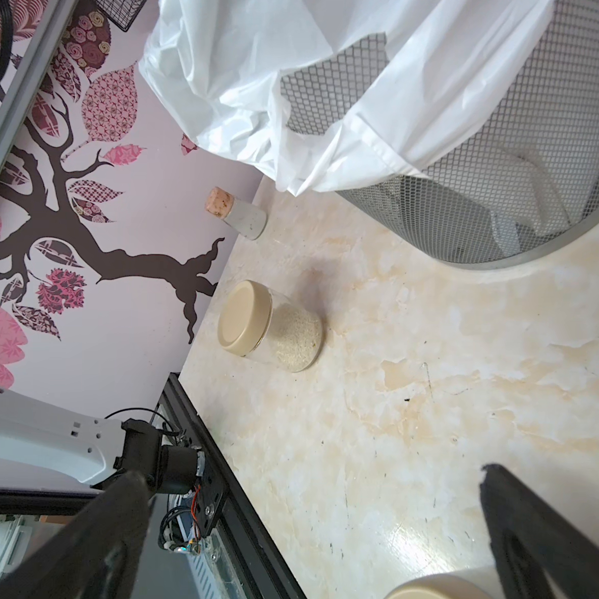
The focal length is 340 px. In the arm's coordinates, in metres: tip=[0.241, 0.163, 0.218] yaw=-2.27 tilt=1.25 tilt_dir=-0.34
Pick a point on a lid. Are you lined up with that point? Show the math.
Lid: at (243, 321)
Where the gripper would land if lowered vertically: (562, 533)
Gap right in the picture ≈ -0.215 m
Gap up in the picture ≈ 0.188 m
Picture right, in the arm's axes = (cos(yaw), sin(yaw)) = (cos(-2.27), sin(-2.27)) = (-0.644, -0.765)
Picture up, in the arm's axes = (-sin(yaw), cos(yaw)) = (0.765, -0.644)
Move = gap right * picture right + gap up * picture up = -0.215 * (-0.644, -0.765) + 0.188 * (0.765, -0.644) = (0.282, 0.043) m
Target = tip + move = (0.241, 0.163) + (0.282, 0.043) = (0.523, 0.206) m
Distance to move = sqrt(0.282^2 + 0.043^2) = 0.285 m
Lined up (within 0.02 m)? 0.285 >= 0.02, so no
